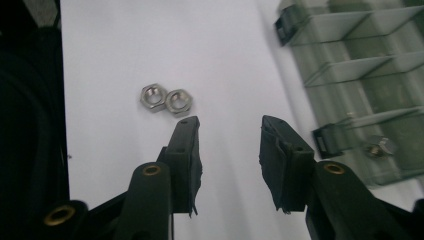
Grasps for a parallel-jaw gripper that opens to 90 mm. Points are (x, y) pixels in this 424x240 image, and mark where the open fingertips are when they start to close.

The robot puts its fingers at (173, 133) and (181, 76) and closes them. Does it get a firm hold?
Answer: Yes

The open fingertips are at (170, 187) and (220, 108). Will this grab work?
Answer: No

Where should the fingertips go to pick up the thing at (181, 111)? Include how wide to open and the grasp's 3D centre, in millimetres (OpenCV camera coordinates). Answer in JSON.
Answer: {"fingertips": [[156, 134], [174, 71]], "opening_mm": 61, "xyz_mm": [-40, -16, 190]}

